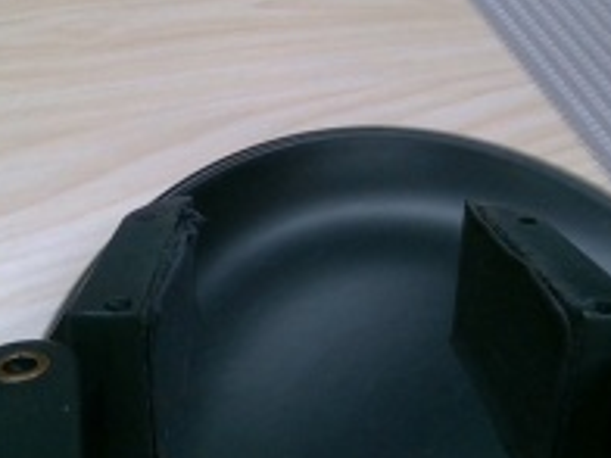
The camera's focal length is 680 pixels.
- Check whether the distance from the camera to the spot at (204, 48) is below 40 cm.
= yes
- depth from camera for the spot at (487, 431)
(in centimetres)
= 18.7
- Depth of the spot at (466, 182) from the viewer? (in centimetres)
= 21.3
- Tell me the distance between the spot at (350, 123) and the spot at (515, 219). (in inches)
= 6.6
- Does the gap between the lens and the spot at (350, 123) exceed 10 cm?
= yes
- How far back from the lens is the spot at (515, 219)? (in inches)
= 3.9
